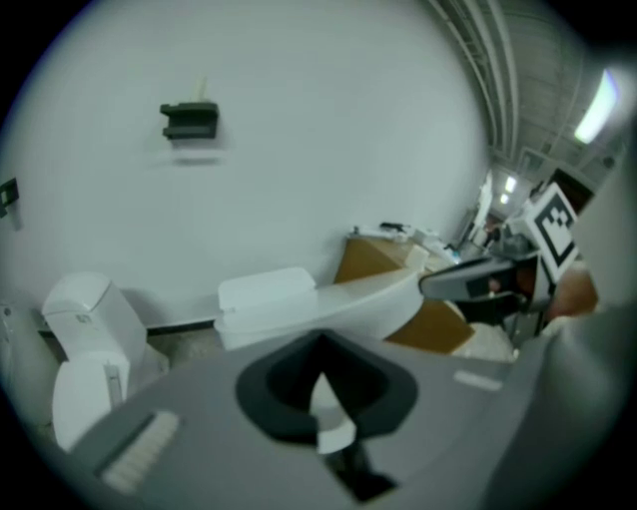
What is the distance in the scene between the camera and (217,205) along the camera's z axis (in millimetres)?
499

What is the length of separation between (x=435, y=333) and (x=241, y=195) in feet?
3.205

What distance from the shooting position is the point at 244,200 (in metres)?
0.541

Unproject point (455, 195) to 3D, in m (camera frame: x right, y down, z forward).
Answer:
(1.869, -0.825, 1.538)

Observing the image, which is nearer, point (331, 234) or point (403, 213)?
point (331, 234)

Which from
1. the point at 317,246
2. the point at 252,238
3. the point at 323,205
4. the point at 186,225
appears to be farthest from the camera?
the point at 317,246

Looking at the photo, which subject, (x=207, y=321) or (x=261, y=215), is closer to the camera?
(x=261, y=215)

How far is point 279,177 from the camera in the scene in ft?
1.830

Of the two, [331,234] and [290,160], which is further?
[331,234]

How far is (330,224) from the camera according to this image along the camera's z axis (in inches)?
32.53

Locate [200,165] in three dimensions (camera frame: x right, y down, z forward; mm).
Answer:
(-408, -310, 394)

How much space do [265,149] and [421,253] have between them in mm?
805

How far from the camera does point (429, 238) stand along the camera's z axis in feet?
3.687

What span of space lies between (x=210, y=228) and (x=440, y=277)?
2.313 ft

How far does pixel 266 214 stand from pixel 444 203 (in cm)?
199.9

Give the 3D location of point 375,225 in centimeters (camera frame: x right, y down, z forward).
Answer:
(41.1, -21.6, 102.5)

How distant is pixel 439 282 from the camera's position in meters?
0.133

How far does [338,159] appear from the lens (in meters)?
0.628

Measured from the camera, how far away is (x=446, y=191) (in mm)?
1329

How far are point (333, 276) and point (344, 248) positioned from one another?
0.839 ft

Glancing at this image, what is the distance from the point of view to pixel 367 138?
2.046 ft

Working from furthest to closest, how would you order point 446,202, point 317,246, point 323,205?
point 446,202
point 317,246
point 323,205

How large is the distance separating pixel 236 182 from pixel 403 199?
1104mm
